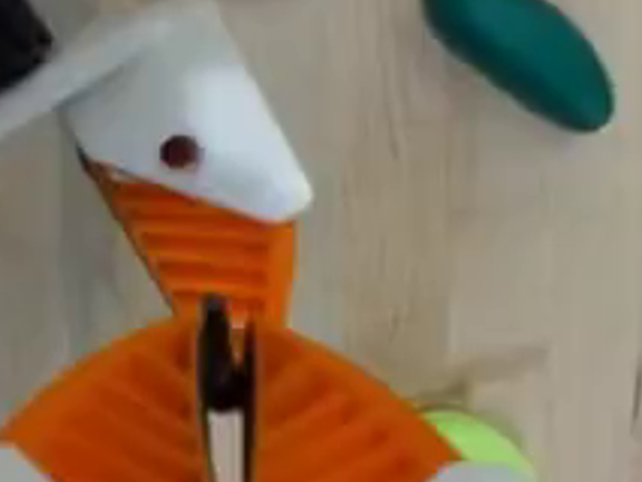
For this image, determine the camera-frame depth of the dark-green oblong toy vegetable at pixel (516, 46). That's 423 mm.
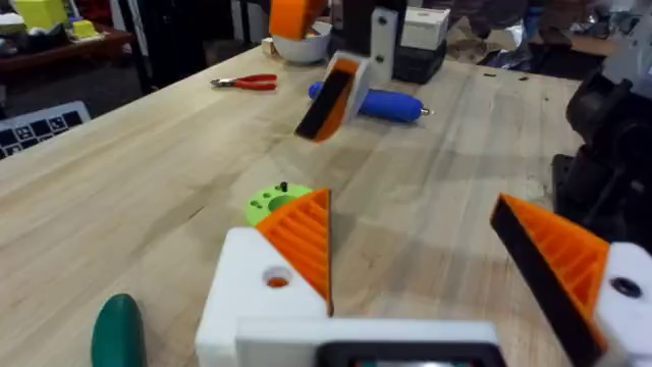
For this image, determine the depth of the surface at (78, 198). That's 455 mm.
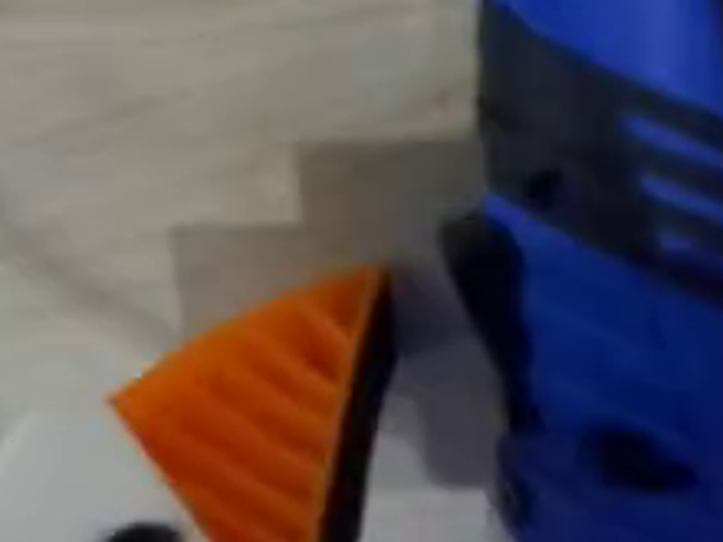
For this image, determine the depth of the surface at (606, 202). That's 159 mm.
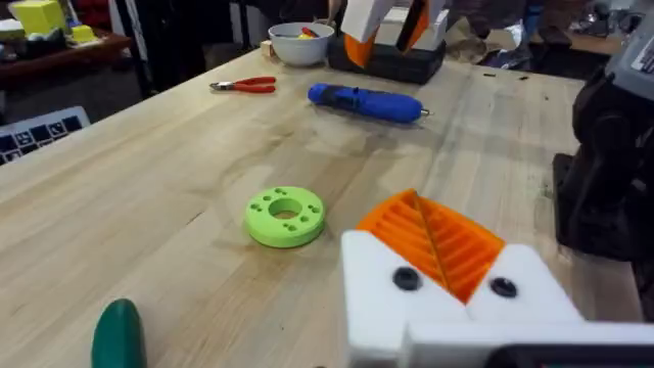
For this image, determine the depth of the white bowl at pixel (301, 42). That's 804 mm.
